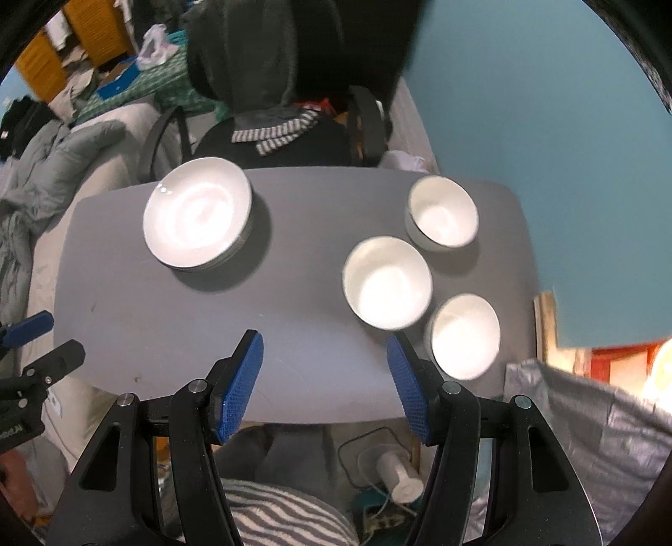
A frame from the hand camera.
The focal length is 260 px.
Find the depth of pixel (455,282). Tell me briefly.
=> The estimated depth of pixel (455,282) from the camera is 35.0 centimeters.
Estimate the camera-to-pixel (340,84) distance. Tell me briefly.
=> Seen from the camera, pixel (340,84) lies at a depth of 90.7 centimeters.
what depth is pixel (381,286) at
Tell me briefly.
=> Measured from the camera, pixel (381,286) is 33.6 centimeters away.
